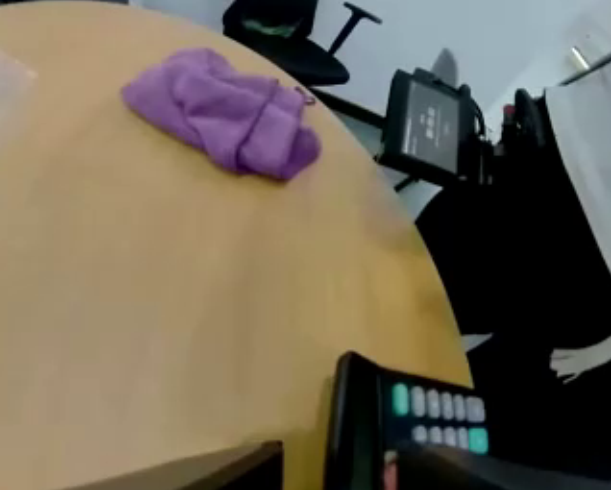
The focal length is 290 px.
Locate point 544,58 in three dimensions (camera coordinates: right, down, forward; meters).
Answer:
(1.584, -1.393, 1.513)

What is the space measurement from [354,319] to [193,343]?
0.107m

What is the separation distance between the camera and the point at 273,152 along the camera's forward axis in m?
0.223

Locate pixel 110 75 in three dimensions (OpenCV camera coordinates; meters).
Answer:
(-0.182, -0.163, 0.238)

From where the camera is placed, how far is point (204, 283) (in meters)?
0.167

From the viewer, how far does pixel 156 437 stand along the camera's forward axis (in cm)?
10.9

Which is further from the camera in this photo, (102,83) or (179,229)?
(102,83)

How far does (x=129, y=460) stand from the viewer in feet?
0.322

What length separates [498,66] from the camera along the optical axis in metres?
1.648

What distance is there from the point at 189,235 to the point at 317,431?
0.463 feet

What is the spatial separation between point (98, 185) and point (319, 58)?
1457 millimetres

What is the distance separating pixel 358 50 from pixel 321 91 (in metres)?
0.344

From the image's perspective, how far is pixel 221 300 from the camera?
165 millimetres

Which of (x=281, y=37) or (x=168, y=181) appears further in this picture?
(x=281, y=37)

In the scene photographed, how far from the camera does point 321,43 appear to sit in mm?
1582

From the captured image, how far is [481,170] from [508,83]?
2236mm

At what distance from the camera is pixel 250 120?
0.741ft

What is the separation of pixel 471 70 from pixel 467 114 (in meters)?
2.061

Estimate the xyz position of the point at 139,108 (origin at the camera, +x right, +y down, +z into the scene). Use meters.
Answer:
(-0.135, -0.114, 0.220)

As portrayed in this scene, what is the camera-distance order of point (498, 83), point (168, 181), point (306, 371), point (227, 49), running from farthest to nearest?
point (498, 83) → point (227, 49) → point (168, 181) → point (306, 371)

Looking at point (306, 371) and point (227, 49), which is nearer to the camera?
point (306, 371)

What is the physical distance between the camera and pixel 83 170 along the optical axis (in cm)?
17.4

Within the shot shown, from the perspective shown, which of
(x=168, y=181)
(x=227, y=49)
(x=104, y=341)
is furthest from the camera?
(x=227, y=49)
